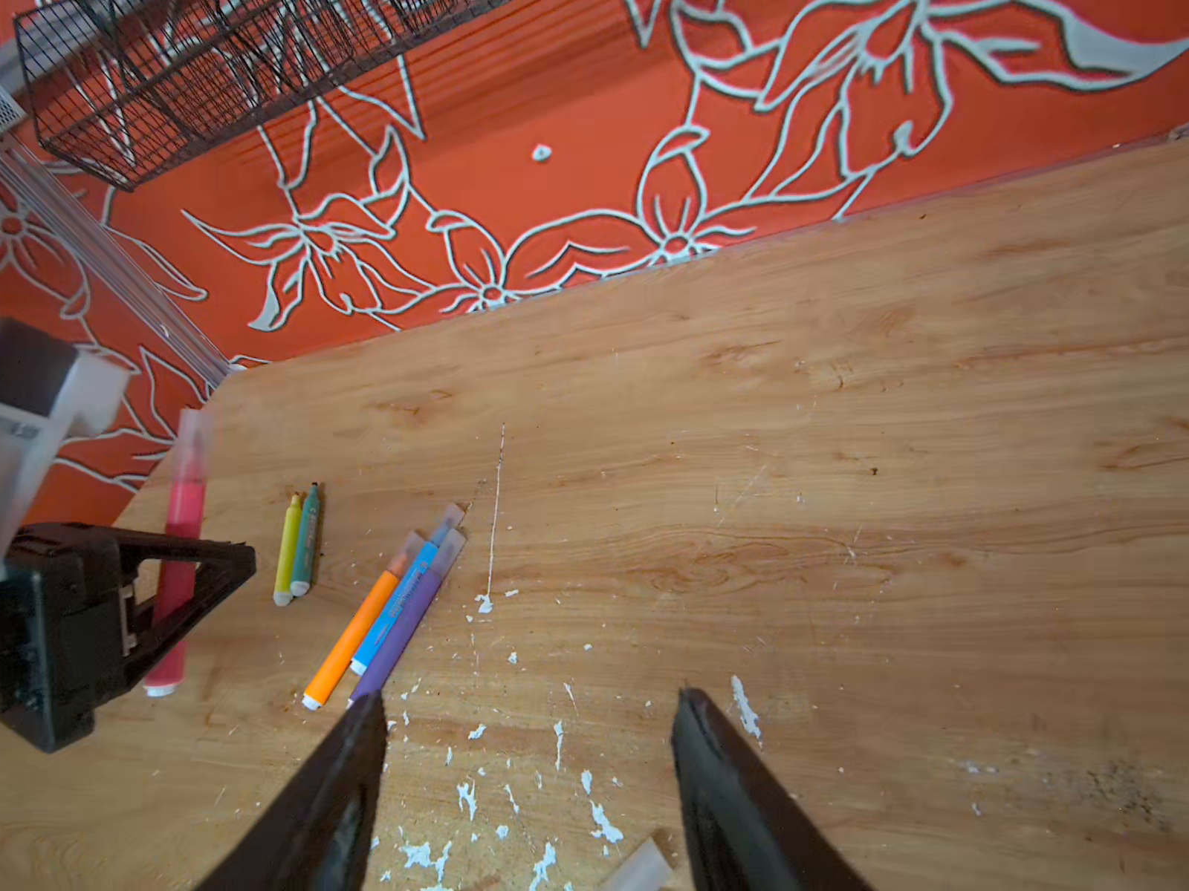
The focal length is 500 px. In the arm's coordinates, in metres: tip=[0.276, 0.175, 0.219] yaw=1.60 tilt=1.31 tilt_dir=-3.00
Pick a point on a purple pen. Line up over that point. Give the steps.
Purple pen: pixel (420, 598)
Spot straight below the gripper: (706, 875)
Gap right in the image: about -0.163 m
Gap up in the image: about 0.156 m
Image right, in the arm's axes = (cos(yaw), sin(yaw)) = (cos(1.60), sin(1.60)) = (-0.029, 1.000)
Image up, in the arm's axes = (-sin(yaw), cos(yaw)) = (-1.000, -0.029)
Move = gap right * image right + gap up * image up = -0.163 * (-0.029, 1.000) + 0.156 * (-1.000, -0.029) = (-0.151, -0.168) m
Goal = tip + move = (0.276, 0.175) + (-0.151, -0.168) = (0.125, 0.007) m
Length of the move = sqrt((-0.151)^2 + (-0.168)^2) = 0.226 m
Lined up already (within 0.02 m)? 0.226 >= 0.02, so no
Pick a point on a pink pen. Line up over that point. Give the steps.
Pink pen: pixel (192, 514)
Spot straight below the gripper: (706, 875)
Gap right in the image: about -0.203 m
Gap up in the image: about 0.131 m
Image right, in the arm's axes = (cos(yaw), sin(yaw)) = (cos(1.60), sin(1.60)) = (-0.029, 1.000)
Image up, in the arm's axes = (-sin(yaw), cos(yaw)) = (-1.000, -0.029)
Move = gap right * image right + gap up * image up = -0.203 * (-0.029, 1.000) + 0.131 * (-1.000, -0.029) = (-0.125, -0.207) m
Goal = tip + move = (0.276, 0.175) + (-0.125, -0.207) = (0.151, -0.032) m
Length of the move = sqrt((-0.125)^2 + (-0.207)^2) = 0.242 m
Lined up already (within 0.02 m)? 0.242 >= 0.02, so no
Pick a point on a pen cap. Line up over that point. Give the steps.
Pen cap: pixel (410, 549)
Spot straight below the gripper: (706, 875)
Gap right in the image: about -0.180 m
Gap up in the image: about 0.200 m
Image right, in the arm's axes = (cos(yaw), sin(yaw)) = (cos(1.60), sin(1.60)) = (-0.029, 1.000)
Image up, in the arm's axes = (-sin(yaw), cos(yaw)) = (-1.000, -0.029)
Move = gap right * image right + gap up * image up = -0.180 * (-0.029, 1.000) + 0.200 * (-1.000, -0.029) = (-0.195, -0.186) m
Goal = tip + move = (0.276, 0.175) + (-0.195, -0.186) = (0.081, -0.011) m
Length of the move = sqrt((-0.195)^2 + (-0.186)^2) = 0.269 m
Lined up already (within 0.02 m)? 0.269 >= 0.02, so no
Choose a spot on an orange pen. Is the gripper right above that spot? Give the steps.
Orange pen: pixel (321, 688)
Spot straight below the gripper: (706, 875)
Gap right in the image: about -0.233 m
Gap up in the image: about 0.106 m
Image right, in the arm's axes = (cos(yaw), sin(yaw)) = (cos(1.60), sin(1.60)) = (-0.029, 1.000)
Image up, in the arm's axes = (-sin(yaw), cos(yaw)) = (-1.000, -0.029)
Move = gap right * image right + gap up * image up = -0.233 * (-0.029, 1.000) + 0.106 * (-1.000, -0.029) = (-0.099, -0.236) m
Goal = tip + move = (0.276, 0.175) + (-0.099, -0.236) = (0.177, -0.061) m
Length of the move = sqrt((-0.099)^2 + (-0.236)^2) = 0.256 m
Lined up (within 0.02 m)? 0.256 >= 0.02, so no
